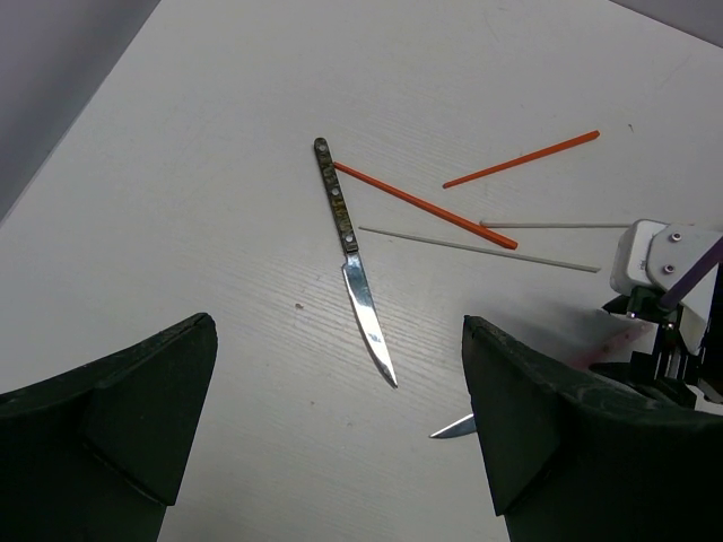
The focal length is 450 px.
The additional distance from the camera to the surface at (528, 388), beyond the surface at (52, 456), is 21 mm.
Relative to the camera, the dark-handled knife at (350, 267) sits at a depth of 389 mm.
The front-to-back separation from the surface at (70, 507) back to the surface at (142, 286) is 288 mm.
